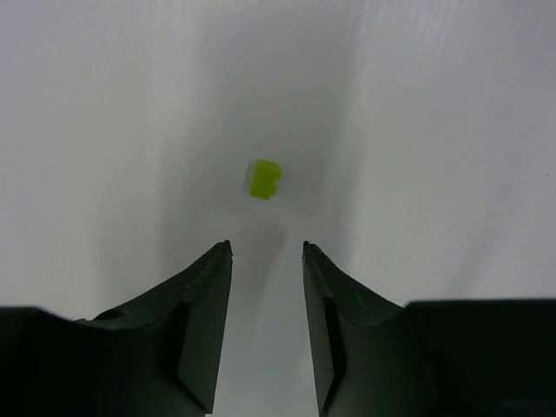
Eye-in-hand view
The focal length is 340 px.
- the small yellow-green plastic brick estimated length: 0.7 inches
- width of the small yellow-green plastic brick: 0.4 inches
